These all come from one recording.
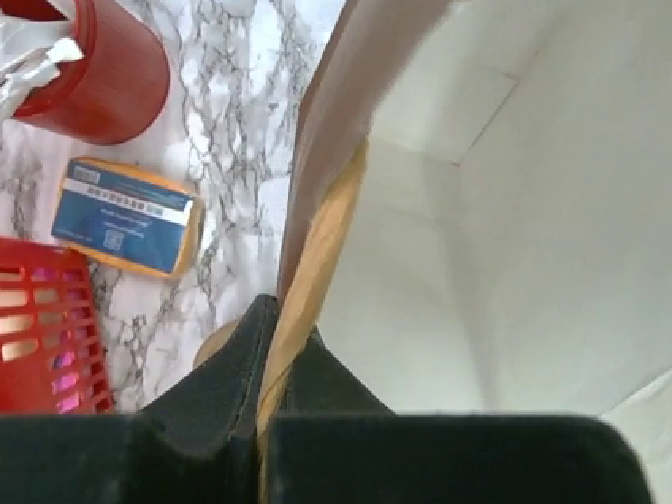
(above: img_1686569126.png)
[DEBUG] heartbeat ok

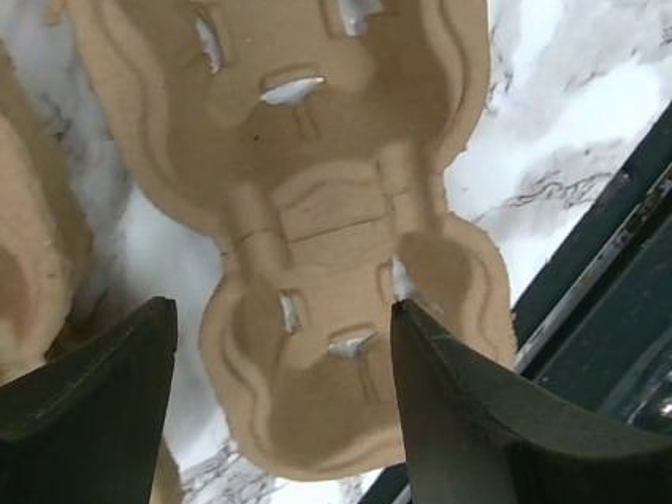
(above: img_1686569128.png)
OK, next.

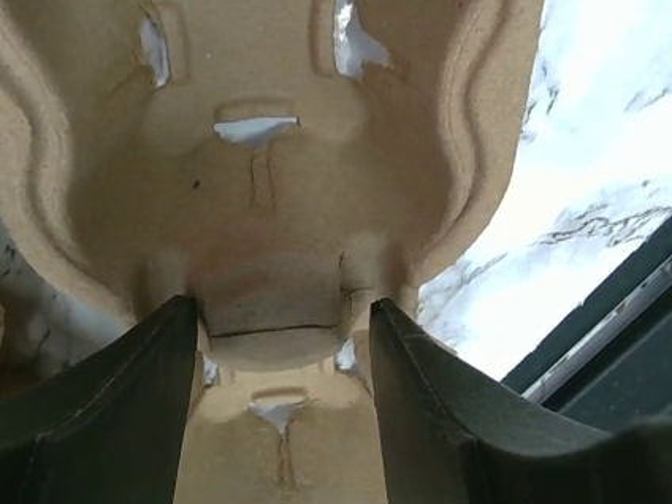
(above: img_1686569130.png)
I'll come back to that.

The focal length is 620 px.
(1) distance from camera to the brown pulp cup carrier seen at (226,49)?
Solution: 14.6 centimetres
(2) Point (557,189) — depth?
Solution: 18.9 centimetres
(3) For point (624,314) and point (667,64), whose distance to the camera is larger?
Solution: point (624,314)
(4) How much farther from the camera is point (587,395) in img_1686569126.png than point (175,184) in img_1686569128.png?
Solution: 18.6 centimetres
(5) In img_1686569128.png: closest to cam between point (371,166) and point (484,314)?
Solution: point (371,166)
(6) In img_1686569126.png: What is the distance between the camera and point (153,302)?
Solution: 49.3 centimetres
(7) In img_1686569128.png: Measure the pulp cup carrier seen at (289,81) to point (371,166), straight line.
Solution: 4.7 centimetres
